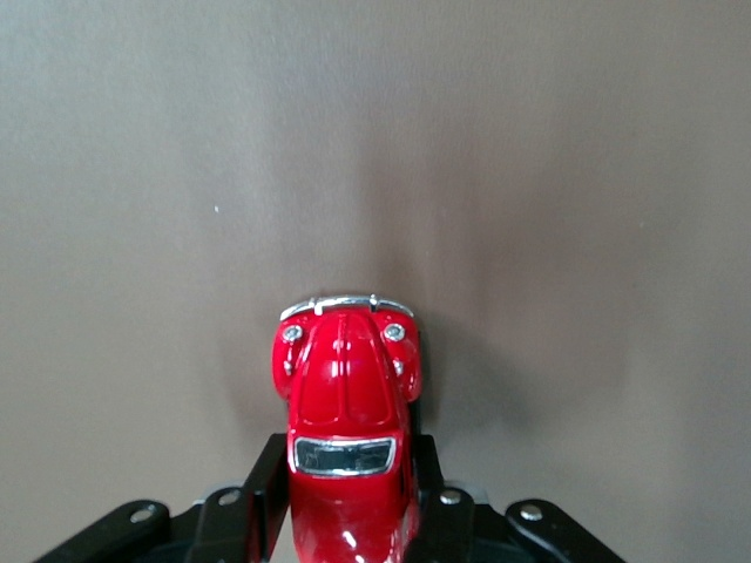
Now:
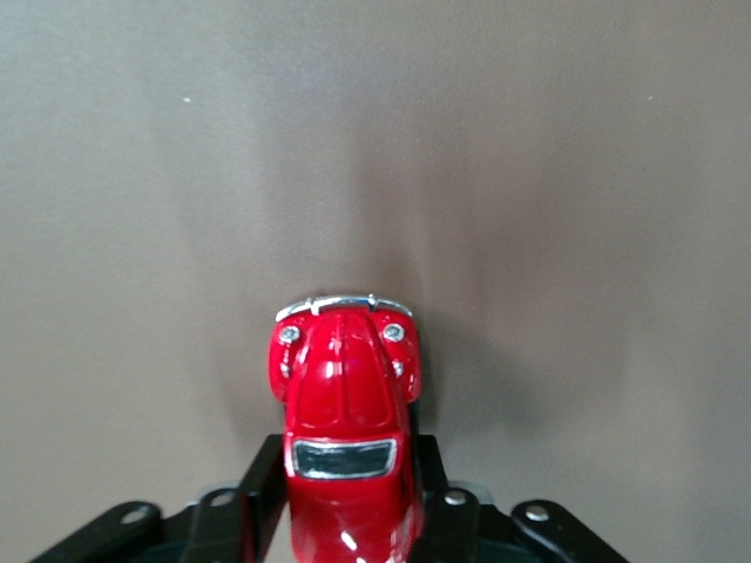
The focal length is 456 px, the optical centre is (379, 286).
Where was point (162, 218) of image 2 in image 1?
[183, 316]
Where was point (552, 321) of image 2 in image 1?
[541, 420]
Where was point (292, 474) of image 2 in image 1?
moved
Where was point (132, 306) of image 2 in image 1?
[150, 392]
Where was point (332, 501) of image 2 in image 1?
moved
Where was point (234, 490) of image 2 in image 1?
on the gripper
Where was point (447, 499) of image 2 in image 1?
on the gripper
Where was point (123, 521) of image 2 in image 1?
on the gripper
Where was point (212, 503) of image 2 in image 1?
on the gripper
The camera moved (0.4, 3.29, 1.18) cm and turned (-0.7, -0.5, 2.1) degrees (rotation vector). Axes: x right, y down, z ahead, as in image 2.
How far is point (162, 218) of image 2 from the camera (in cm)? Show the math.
In image 1: (183, 316)
Lens distortion: small
Without the rotation = (183, 316) rotated by (0.7, 0.5, -2.1) degrees = (189, 317)
Parallax in y = 317 - 218 = 99 px
Pixels from centre = 317 - 286 = 31 px
Depth = (focal length * move down - pixels from centre * move ahead) / parallax = (456 * 3.29 - 31 * 1.18) / 99 = (1500.24 - 36.58) / 99 = 1463.66 / 99 = 14.8 cm
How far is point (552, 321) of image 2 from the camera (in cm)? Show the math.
In image 1: (541, 420)
Lens distortion: small
Without the rotation = (541, 420) rotated by (0.7, 0.5, -2.1) degrees = (550, 408)
Parallax in y = 408 - 321 = 87 px
Pixels from centre = 408 - 286 = 122 px
Depth = (focal length * move down - pixels from centre * move ahead) / parallax = (456 * 3.29 - 122 * 1.18) / 87 = (1500.24 - 143.96) / 87 = 1356.28 / 87 = 15.6 cm
